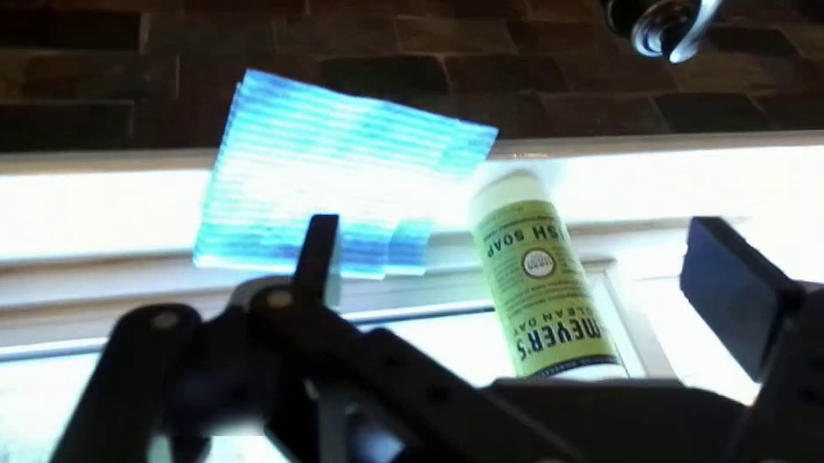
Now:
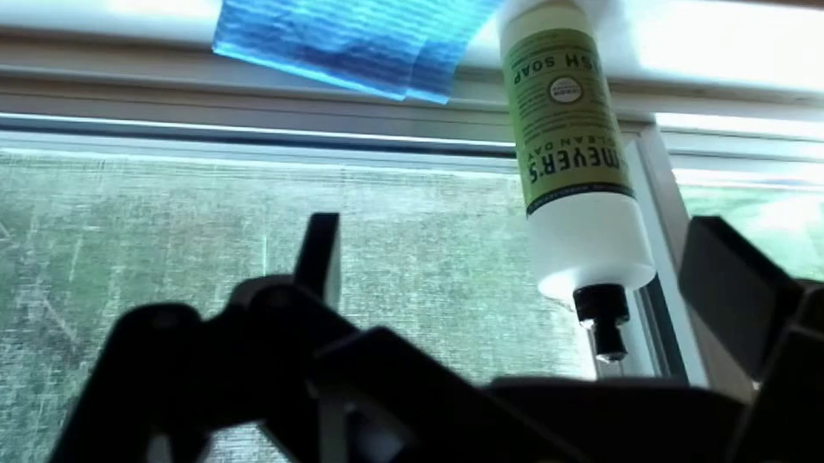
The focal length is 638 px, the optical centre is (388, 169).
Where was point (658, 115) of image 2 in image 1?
[617, 251]
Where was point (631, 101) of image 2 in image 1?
[591, 242]
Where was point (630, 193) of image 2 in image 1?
[615, 361]
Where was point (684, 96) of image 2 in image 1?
[638, 229]
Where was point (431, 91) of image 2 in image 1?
[407, 265]
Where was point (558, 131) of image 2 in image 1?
[538, 306]
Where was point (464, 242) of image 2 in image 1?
hidden
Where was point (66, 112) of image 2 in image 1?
[47, 339]
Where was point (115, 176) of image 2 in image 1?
hidden
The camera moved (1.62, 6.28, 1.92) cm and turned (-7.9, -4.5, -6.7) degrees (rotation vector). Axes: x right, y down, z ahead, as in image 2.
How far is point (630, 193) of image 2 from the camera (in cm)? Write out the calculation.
Same point in image 1: (615, 361)
Lens distortion: small
With the camera's turn undone = (615, 361) rotated by (7.9, 4.5, 6.7) degrees = (645, 300)
Disparity in y = 300 - 193 = 107 px
Pixels from centre = 300 - 169 = 131 px
Depth = (focal length * move down - pixels from centre * move ahead) / disparity = (638 * 6.28 - 131 * 1.92) / 107 = (4006.64 - 251.52) / 107 = 3755.12 / 107 = 35.1 cm
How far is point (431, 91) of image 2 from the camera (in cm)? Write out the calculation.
Same point in image 1: (407, 265)
Lens distortion: small
With the camera's turn undone = (407, 265) rotated by (7.9, 4.5, 6.7) degrees = (451, 181)
Disparity in y = 181 - 91 = 90 px
Pixels from centre = 181 - 169 = 12 px
Depth = (focal length * move down - pixels from centre * move ahead) / disparity = (638 * 6.28 - 12 * 1.92) / 90 = (4006.64 - 23.04) / 90 = 3983.6 / 90 = 44.3 cm
